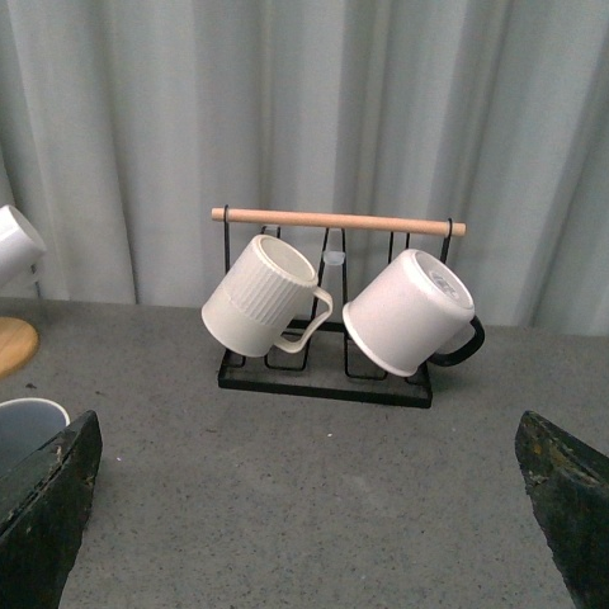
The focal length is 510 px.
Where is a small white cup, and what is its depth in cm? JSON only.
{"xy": [272, 279], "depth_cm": 45.5}
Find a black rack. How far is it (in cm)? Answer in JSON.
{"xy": [339, 373], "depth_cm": 56.7}
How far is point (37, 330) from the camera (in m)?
0.647
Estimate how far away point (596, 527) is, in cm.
7.8
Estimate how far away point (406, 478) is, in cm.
44.3
